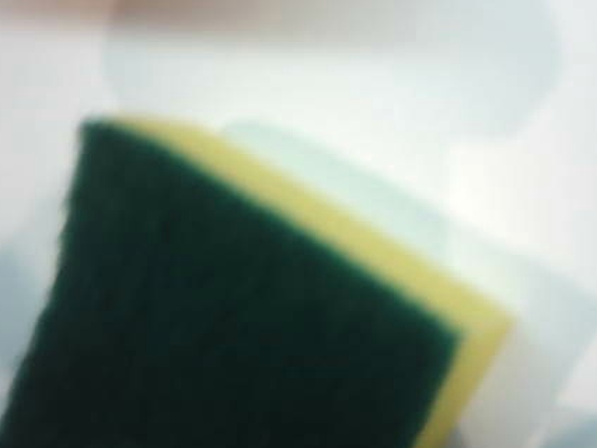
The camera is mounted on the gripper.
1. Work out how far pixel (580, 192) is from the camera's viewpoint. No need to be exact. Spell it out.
Four inches.
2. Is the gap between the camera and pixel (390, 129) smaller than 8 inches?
Yes.
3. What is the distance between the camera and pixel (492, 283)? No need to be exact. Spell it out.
Four inches.
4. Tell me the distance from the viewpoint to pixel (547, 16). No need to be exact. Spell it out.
Four inches.
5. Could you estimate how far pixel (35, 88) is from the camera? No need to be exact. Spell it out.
Six inches.
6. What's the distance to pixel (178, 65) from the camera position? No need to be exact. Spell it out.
Five inches.
